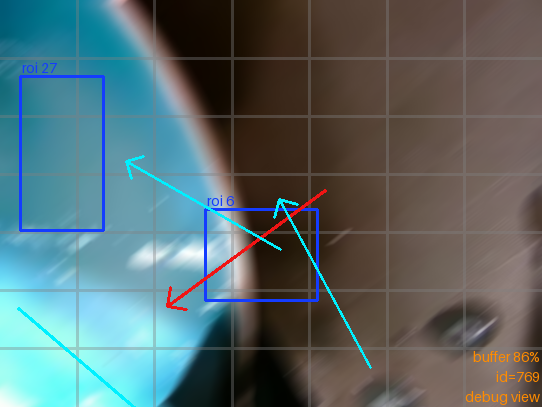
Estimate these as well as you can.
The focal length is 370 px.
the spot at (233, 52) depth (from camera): 71 millimeters
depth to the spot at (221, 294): 89 millimeters
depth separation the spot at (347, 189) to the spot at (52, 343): 39 millimeters
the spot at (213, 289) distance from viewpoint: 90 millimeters
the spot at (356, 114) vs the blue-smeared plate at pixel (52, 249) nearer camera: The spot at (356, 114)
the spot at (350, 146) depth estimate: 73 millimeters
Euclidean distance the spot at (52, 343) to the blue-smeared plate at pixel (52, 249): 39 millimeters
